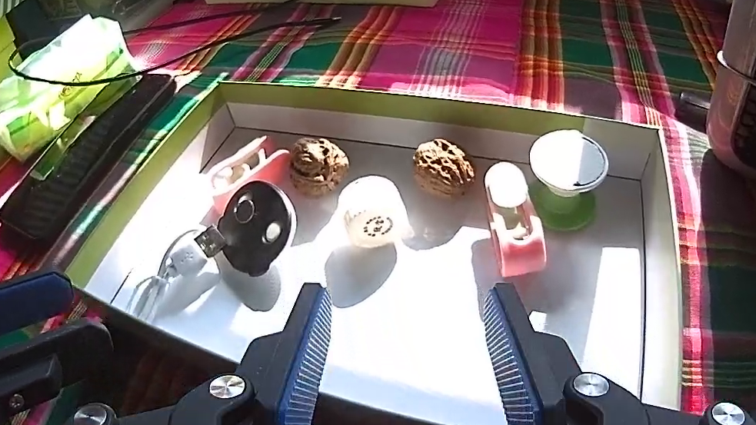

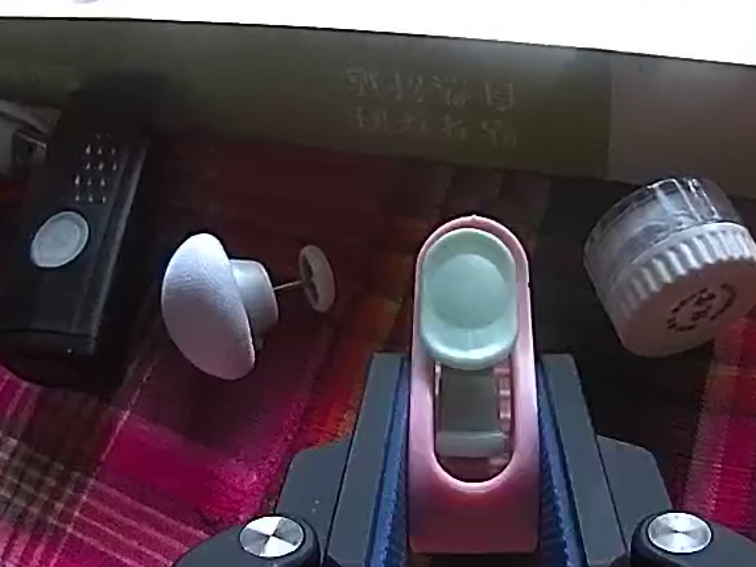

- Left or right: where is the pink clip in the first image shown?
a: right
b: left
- a
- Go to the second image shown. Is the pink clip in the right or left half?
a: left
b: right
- b
